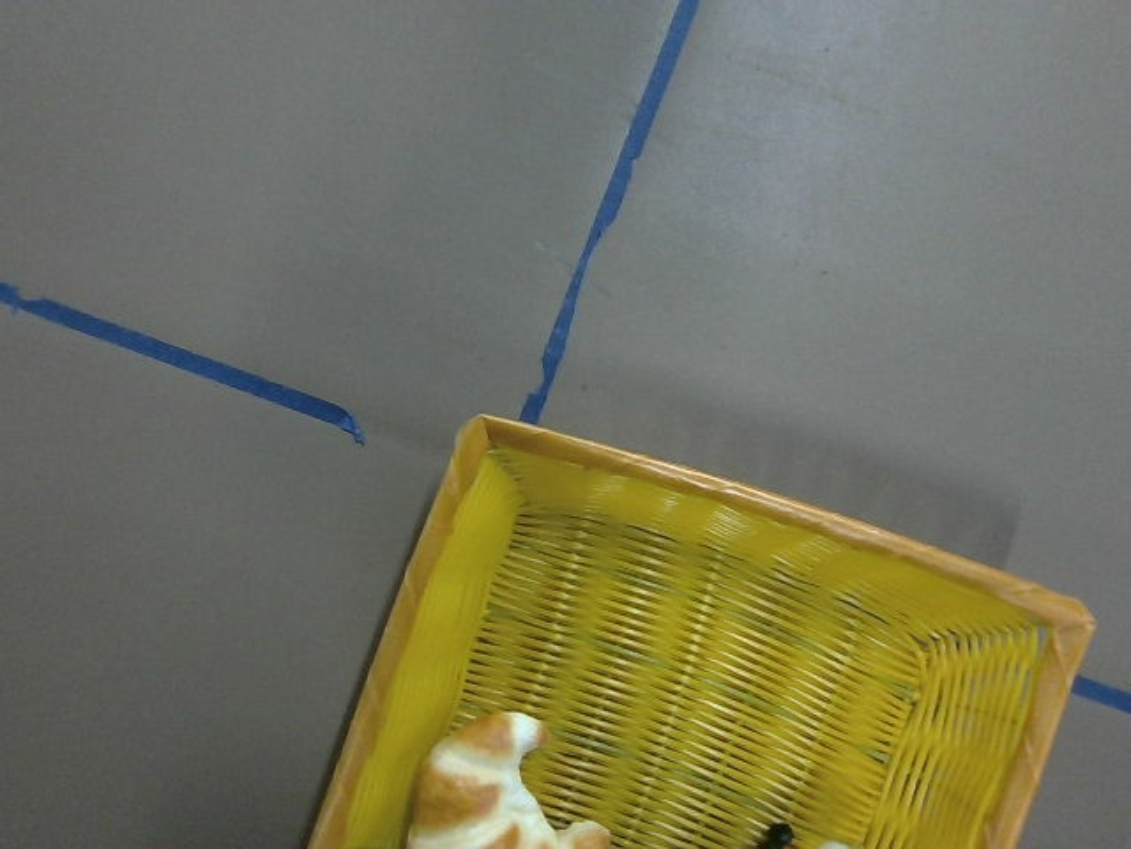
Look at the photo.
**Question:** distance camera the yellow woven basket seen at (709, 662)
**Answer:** Approximately 406 millimetres

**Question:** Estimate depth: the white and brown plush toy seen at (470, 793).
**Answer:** Approximately 363 millimetres

